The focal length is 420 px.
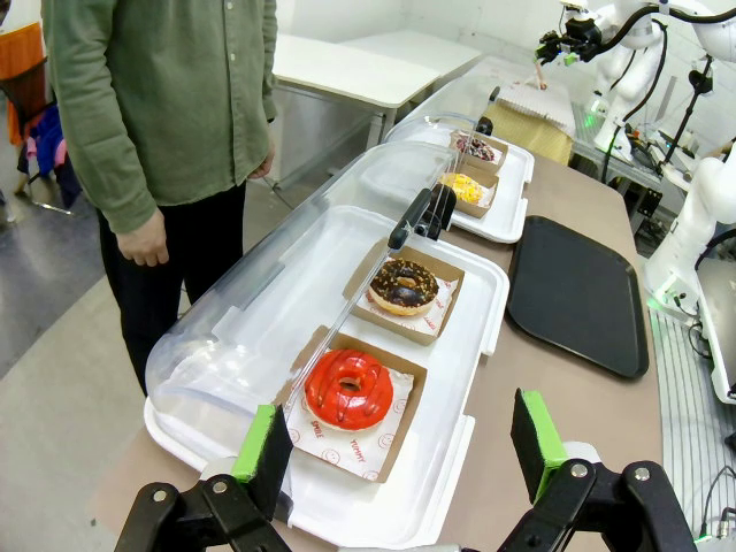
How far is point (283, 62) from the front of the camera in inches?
51.54

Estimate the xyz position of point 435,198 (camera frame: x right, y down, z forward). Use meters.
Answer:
(0.102, -0.127, 0.618)

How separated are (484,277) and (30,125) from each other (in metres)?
2.207

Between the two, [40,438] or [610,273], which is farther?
[40,438]

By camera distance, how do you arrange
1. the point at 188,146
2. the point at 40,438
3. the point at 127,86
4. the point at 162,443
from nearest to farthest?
the point at 162,443 < the point at 127,86 < the point at 188,146 < the point at 40,438

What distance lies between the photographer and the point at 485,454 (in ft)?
1.370

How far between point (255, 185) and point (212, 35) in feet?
5.670

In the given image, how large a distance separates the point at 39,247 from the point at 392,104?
1.717 m

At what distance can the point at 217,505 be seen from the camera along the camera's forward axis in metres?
0.086

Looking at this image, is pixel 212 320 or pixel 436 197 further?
pixel 436 197

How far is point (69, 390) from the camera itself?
113.6 centimetres

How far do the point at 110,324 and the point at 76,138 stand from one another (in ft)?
3.719

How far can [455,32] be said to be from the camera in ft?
8.341

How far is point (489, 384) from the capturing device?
489 millimetres

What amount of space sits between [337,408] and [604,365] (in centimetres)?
39.8

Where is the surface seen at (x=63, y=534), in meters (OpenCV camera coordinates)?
(-0.887, 0.735, 0.813)

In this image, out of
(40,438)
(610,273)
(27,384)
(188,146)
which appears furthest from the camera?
(27,384)

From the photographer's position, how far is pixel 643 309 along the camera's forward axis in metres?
0.634

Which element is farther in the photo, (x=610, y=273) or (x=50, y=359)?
(x=50, y=359)

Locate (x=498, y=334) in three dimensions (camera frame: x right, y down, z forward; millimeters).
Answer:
(180, 71, 553)

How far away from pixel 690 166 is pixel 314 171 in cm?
227.1

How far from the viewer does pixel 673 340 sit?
82.6 cm

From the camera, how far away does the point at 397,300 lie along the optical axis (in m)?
0.532
